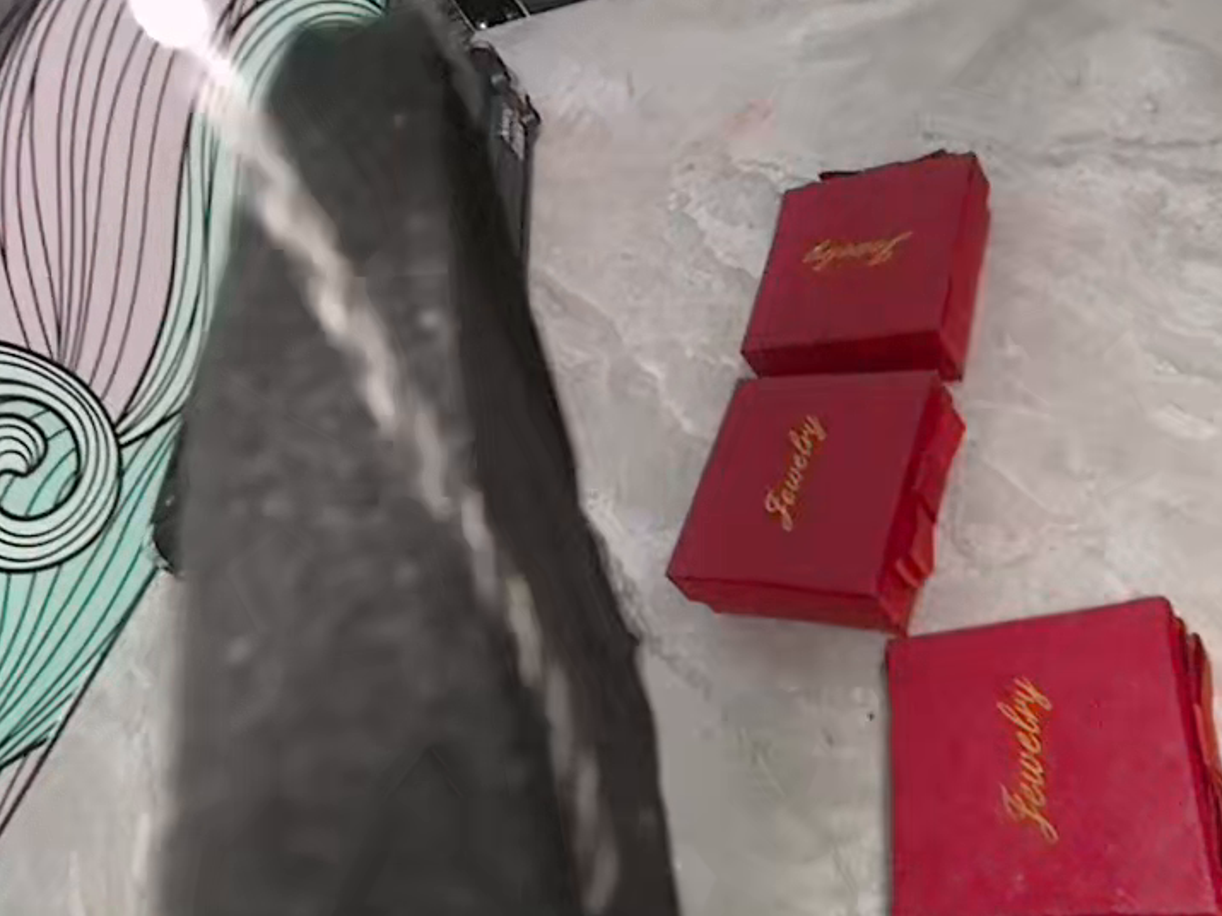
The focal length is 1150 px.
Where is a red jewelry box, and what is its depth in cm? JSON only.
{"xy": [1050, 725], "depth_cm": 32.9}
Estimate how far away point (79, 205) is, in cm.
69.9
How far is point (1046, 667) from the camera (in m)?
0.338
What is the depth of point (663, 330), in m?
0.556
